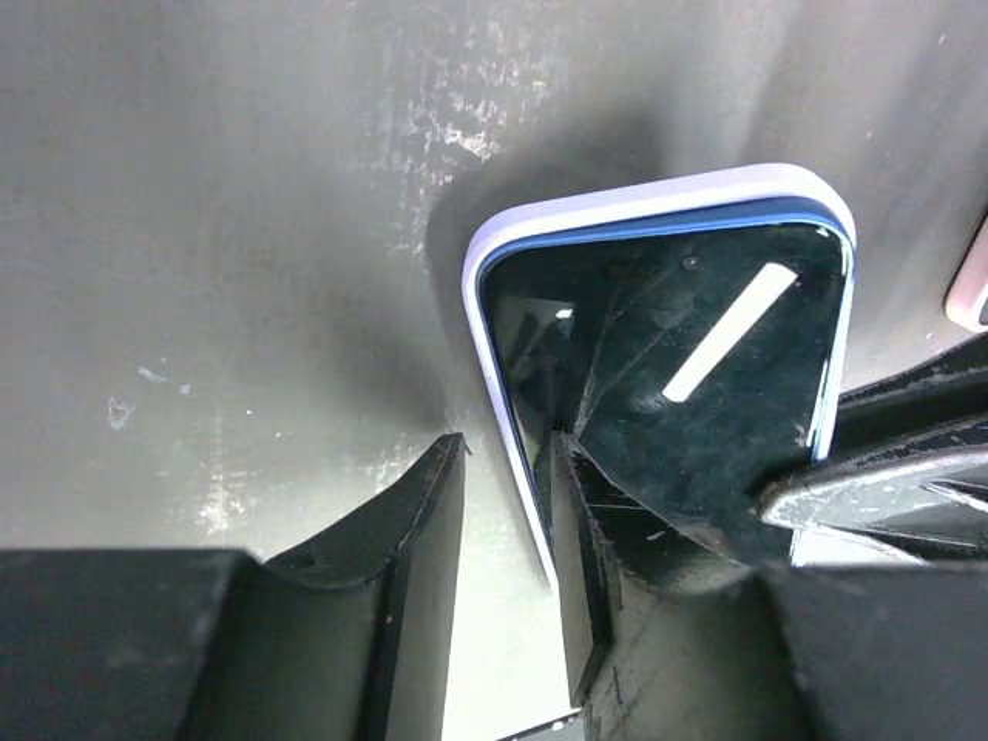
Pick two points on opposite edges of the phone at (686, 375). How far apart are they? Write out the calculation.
Actual size ≈ 7.5 cm
Edges: (495, 408), (843, 348)
Apparent size = sqrt((843 - 495)^2 + (408 - 348)^2) = 353 px
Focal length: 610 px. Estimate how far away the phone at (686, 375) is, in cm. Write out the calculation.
Depth = focal length * actual size / apparent size = 610 * 7.5 / 353 = 13.0 cm
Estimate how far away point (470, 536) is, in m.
0.18
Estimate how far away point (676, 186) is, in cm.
11.5
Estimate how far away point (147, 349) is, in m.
0.11
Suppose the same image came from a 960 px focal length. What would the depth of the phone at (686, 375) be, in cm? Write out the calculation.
Depth = focal length * actual size / apparent size = 960 * 7.5 / 353 = 20.4 cm
